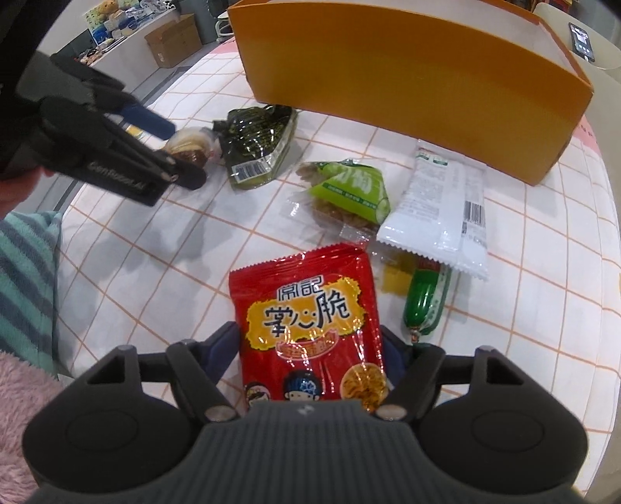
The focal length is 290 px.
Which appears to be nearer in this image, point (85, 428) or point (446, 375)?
point (85, 428)

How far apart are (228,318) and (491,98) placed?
242mm

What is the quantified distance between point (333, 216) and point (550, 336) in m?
0.176

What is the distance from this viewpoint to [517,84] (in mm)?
131

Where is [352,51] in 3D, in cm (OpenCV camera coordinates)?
(3.6, -16.0, 17.8)

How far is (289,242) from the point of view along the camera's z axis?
200mm

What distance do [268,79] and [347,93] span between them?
81 mm

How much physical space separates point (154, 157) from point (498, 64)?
0.737 ft

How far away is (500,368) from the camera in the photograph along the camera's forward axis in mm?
70

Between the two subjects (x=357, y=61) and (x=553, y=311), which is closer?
(x=553, y=311)

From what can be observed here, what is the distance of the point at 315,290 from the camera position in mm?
138

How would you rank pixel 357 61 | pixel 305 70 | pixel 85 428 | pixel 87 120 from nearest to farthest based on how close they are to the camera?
pixel 85 428
pixel 87 120
pixel 357 61
pixel 305 70

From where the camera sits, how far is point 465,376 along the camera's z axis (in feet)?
0.246

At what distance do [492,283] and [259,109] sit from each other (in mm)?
239

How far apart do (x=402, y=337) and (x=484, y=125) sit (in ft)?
0.569

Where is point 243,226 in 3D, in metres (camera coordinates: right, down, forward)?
(-0.046, -0.026, 0.211)

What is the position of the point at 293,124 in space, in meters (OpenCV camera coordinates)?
(-0.010, -0.112, 0.219)

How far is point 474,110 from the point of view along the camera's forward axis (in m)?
0.171

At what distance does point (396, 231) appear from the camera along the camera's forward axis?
0.147 metres

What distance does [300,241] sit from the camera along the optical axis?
19.9 centimetres

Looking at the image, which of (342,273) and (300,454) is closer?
(300,454)

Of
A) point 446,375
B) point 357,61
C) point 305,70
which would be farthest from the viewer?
point 305,70

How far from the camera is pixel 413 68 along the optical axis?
0.553 feet
